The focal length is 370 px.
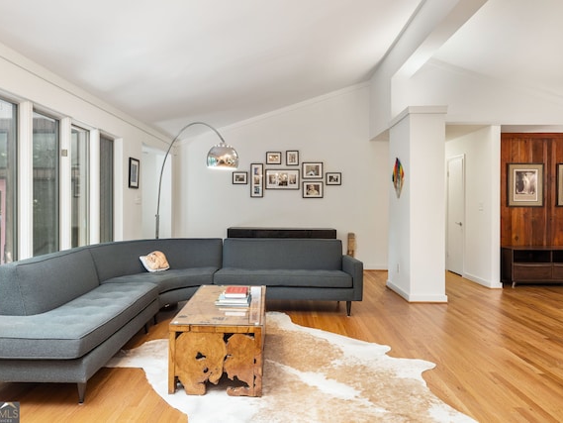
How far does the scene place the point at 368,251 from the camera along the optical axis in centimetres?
740

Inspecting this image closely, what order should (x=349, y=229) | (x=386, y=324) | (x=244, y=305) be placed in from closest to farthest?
(x=244, y=305), (x=386, y=324), (x=349, y=229)

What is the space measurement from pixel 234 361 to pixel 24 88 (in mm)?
2807

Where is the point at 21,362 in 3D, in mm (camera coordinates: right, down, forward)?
(-1476, 853, 2094)

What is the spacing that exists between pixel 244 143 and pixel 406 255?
12.7ft

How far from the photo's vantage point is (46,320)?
235 cm

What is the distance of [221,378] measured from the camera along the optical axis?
2.55 metres

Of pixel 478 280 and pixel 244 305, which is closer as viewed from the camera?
pixel 244 305

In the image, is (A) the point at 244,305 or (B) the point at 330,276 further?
(B) the point at 330,276

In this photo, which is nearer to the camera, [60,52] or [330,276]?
[60,52]

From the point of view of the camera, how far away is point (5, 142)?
3087 millimetres

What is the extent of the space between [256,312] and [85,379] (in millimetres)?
1118

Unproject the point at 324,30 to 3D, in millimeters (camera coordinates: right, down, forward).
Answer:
(500, -2135, 4434)

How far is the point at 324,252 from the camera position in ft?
15.6

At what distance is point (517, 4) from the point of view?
3981mm

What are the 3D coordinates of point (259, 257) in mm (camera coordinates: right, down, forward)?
(-279, 580, 4776)

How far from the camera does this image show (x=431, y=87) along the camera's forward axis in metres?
5.99

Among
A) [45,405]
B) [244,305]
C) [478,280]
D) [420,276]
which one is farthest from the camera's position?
[478,280]

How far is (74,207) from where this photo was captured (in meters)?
4.20

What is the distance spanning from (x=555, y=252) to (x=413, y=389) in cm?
507

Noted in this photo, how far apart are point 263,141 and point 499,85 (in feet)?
13.3

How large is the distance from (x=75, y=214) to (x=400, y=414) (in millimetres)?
3833

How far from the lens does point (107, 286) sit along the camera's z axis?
345cm
